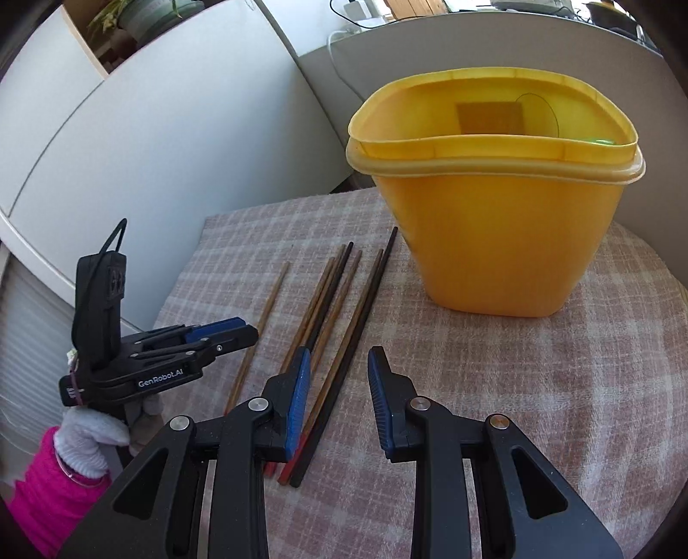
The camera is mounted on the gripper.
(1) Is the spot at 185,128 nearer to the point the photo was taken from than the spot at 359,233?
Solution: no
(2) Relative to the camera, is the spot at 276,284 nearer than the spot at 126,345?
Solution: no
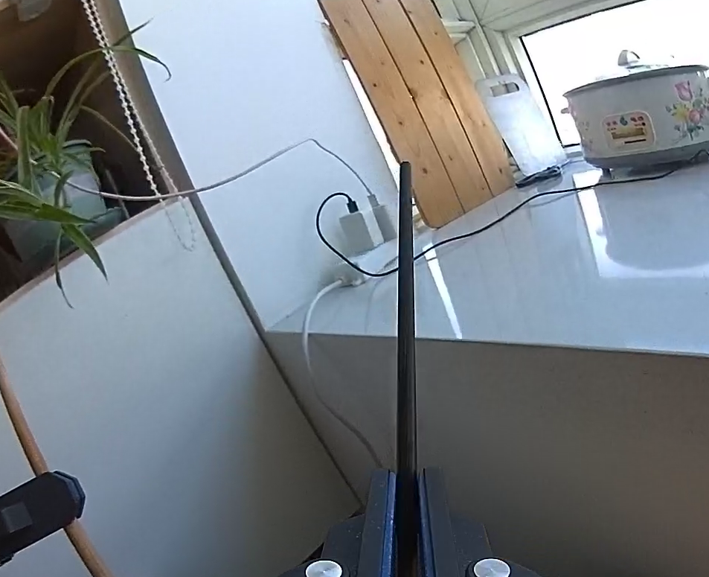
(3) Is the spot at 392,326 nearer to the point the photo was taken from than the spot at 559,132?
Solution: yes
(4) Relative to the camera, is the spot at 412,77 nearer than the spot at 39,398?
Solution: no
